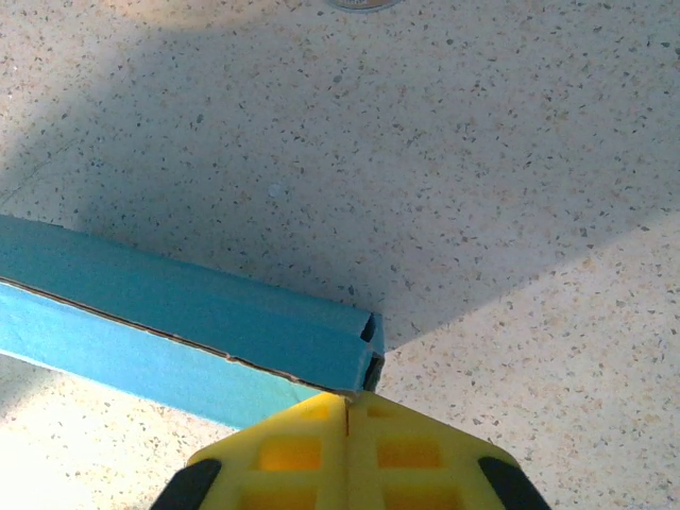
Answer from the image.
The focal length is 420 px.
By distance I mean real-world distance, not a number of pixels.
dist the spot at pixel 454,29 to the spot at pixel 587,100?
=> around 7.8 cm
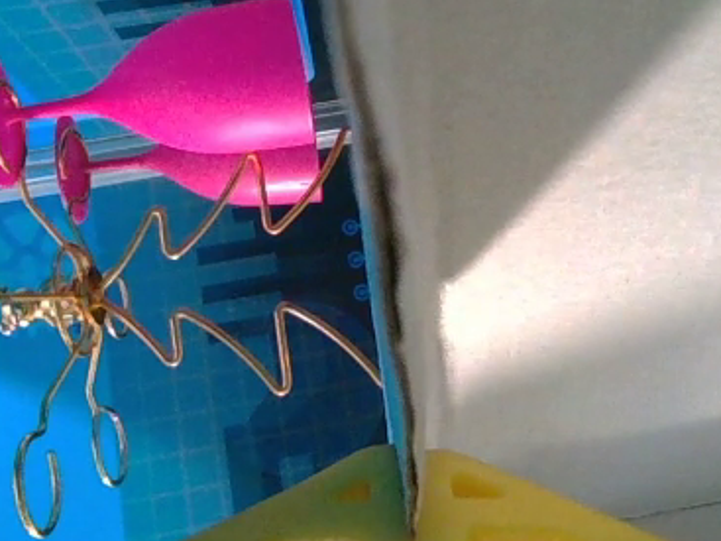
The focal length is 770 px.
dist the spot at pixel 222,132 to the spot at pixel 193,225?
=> around 47.0 cm
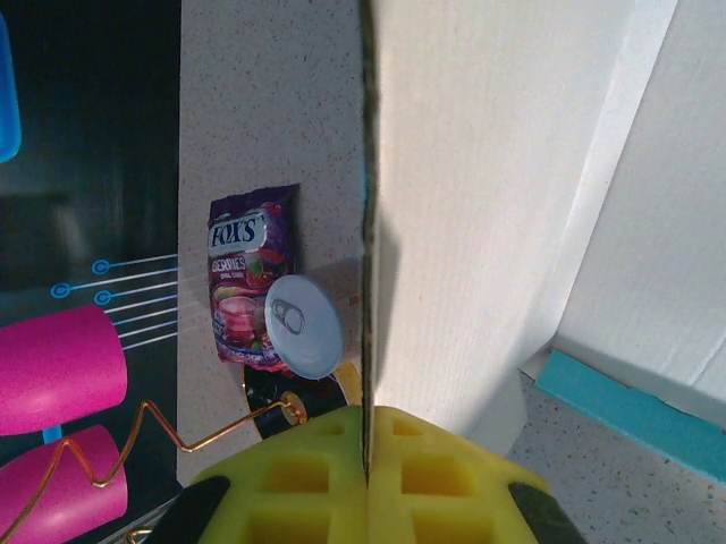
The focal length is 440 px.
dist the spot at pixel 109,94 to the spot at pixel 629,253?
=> around 45.4 cm
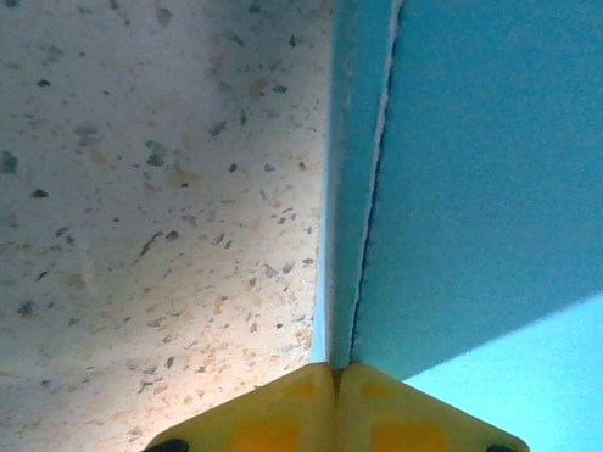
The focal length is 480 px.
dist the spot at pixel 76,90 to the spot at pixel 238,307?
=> around 5.5 cm
